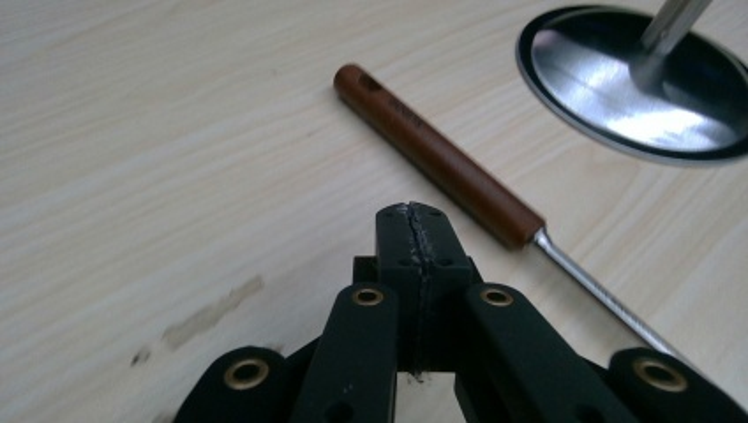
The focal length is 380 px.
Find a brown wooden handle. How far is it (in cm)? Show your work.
Pixel: (491, 205)
Endpoints: (423, 169), (447, 141)
Apparent span = sqrt((447 - 423)**2 + (169 - 141)**2) = 37 px
Real span ~ 1.7 cm
Depth = focal length * real span / apparent span = 380 * 1.7 / 37 = 17.5 cm
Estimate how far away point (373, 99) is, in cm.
18.8
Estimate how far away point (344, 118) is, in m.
0.201
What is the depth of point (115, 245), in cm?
15.5
